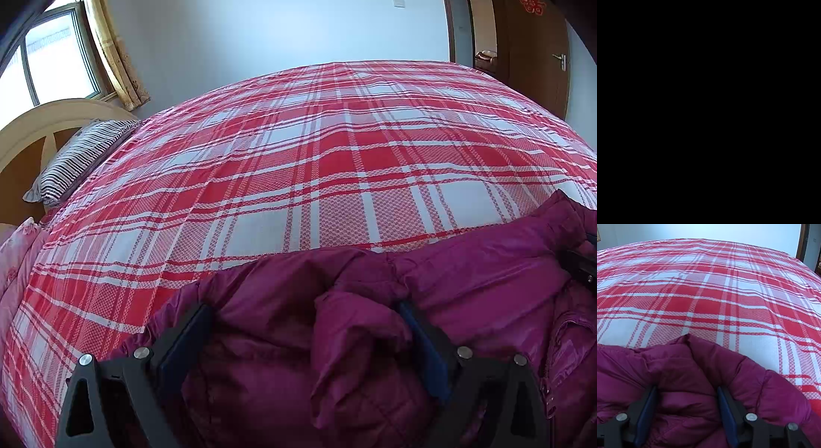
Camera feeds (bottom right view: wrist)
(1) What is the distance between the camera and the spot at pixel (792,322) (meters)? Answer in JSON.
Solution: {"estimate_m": 0.197}
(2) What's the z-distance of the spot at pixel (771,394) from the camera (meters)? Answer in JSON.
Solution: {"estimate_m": 0.099}
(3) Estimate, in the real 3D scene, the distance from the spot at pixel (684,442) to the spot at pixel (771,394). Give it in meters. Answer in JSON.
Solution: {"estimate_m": 0.072}
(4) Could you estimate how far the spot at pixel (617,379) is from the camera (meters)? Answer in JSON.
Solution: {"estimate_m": 0.103}
